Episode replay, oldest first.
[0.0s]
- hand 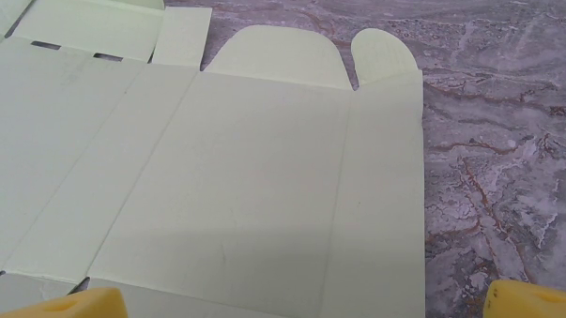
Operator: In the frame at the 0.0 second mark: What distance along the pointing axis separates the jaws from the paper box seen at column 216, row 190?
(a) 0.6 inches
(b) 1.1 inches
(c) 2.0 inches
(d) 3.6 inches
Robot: d
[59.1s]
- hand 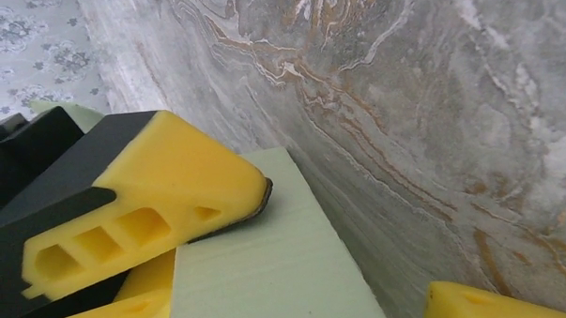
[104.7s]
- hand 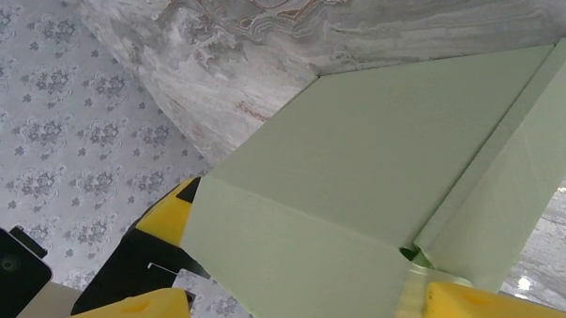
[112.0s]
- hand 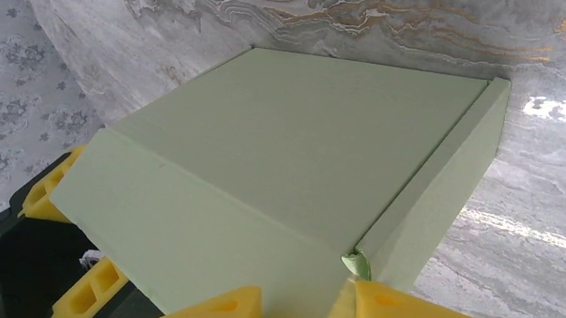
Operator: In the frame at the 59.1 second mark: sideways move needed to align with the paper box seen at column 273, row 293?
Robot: 0.3 inches left.
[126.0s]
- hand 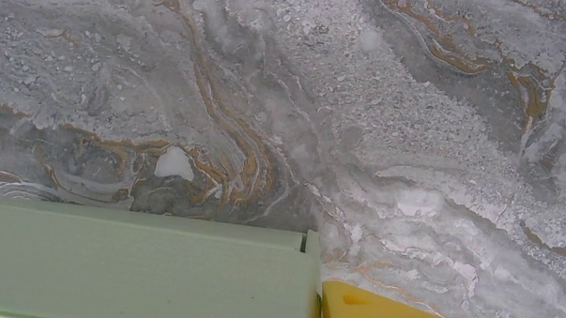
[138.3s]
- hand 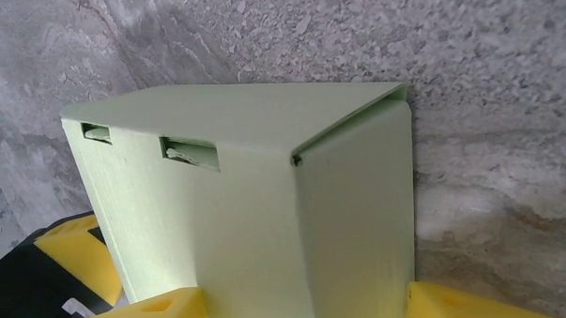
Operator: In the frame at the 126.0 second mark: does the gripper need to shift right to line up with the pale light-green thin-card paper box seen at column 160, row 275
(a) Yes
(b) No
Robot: b
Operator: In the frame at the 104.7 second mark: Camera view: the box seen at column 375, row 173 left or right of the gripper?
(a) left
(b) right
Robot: b
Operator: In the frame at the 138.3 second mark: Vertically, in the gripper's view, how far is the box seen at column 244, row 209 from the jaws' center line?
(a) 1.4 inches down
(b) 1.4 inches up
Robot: b
